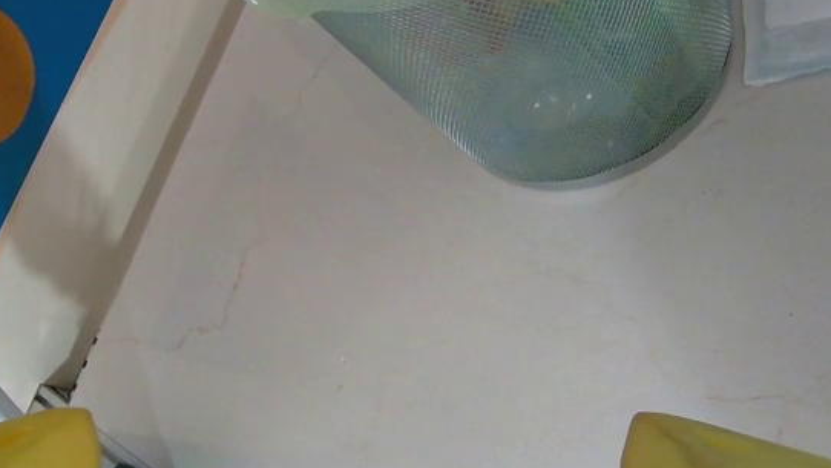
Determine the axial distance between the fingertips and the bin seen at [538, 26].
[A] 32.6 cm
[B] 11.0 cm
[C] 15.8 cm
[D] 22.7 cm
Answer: [D]
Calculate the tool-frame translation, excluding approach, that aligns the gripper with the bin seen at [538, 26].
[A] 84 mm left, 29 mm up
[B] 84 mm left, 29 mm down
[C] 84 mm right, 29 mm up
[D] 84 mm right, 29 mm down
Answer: [C]
